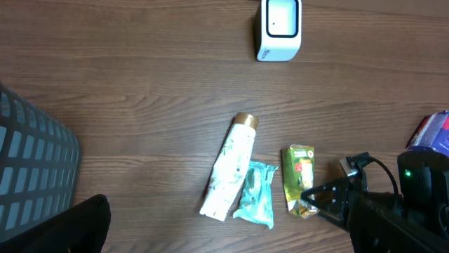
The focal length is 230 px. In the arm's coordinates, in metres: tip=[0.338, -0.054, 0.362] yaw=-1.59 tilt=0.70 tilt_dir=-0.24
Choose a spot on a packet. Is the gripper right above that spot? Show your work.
Packet: pixel (255, 211)
Spot straight below the gripper: (192, 185)
Offset right in the picture ≈ 0.117 m
Offset up in the picture ≈ -0.046 m
Picture right, in the arm's axes = (cos(yaw), sin(yaw)) = (cos(-1.59), sin(-1.59)) = (-0.019, -1.000)
Picture up, in the arm's axes = (-sin(yaw), cos(yaw)) = (1.000, -0.019)
Move = offset right · picture right + offset up · picture up = 0.117 · (-0.019, -1.000) + (-0.046) · (1.000, -0.019) = (-0.048, -0.116) m
Goal = tip + move = (0.338, -0.054) + (-0.048, -0.116) = (0.290, -0.170) m
Length of the move = √((-0.048)² + (-0.116)²) = 0.126 m
Lined up (within 0.02 m)? 0.126 ≥ 0.02, so no
